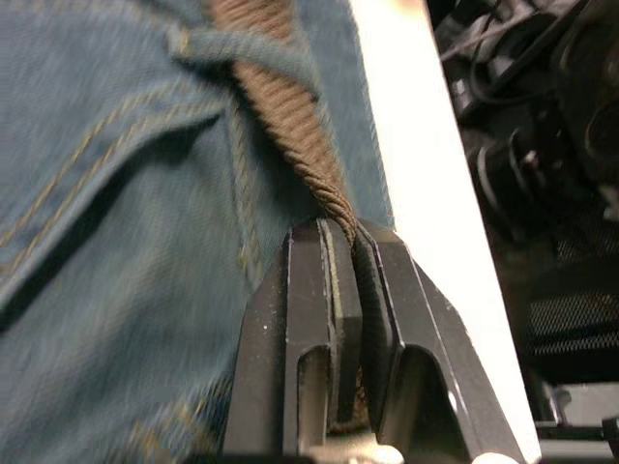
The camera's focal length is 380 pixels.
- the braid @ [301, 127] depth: 4 inches
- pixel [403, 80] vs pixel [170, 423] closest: pixel [170, 423]
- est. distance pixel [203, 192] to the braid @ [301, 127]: 1 inch
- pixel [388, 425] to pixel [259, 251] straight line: 2 inches
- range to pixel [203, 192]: 4 inches
